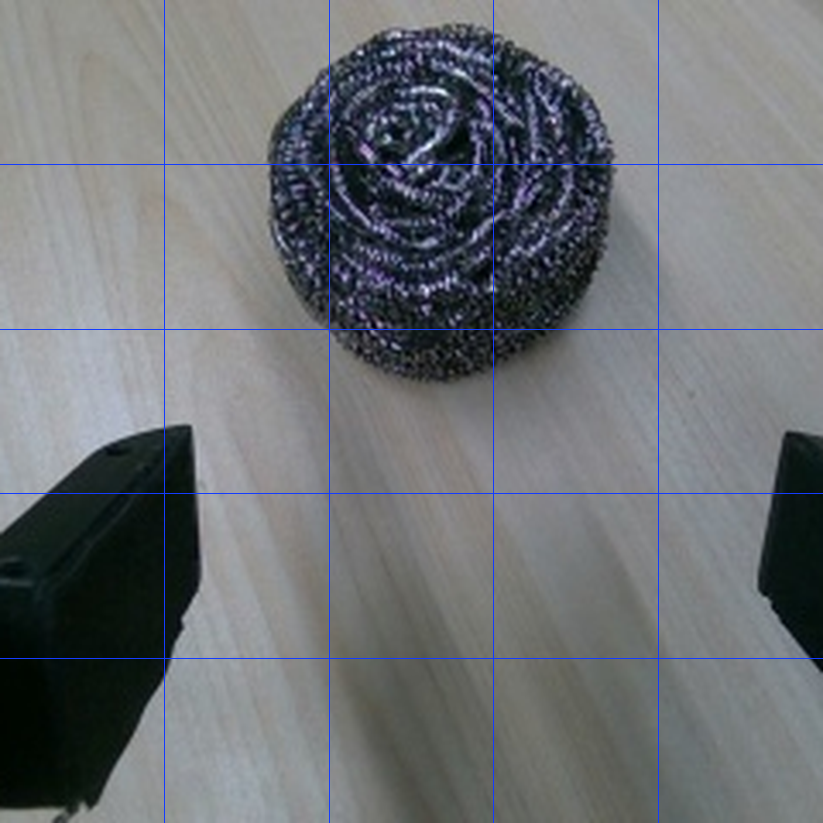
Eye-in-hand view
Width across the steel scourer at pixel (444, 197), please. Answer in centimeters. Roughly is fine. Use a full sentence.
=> The steel scourer at pixel (444, 197) is approximately 6 centimeters in width.
